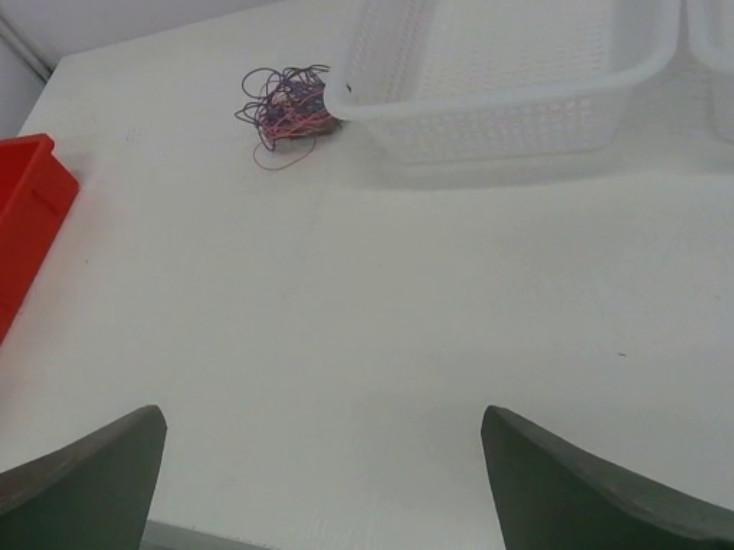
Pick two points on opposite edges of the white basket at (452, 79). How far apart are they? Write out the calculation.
True span ≈ 25.0 cm
Opposite edges: (328, 81), (642, 81)
Span in the image = 642 - 328 = 314 px
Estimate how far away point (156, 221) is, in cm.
68.3
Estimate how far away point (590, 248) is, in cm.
45.2
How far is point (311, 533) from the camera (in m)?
0.435
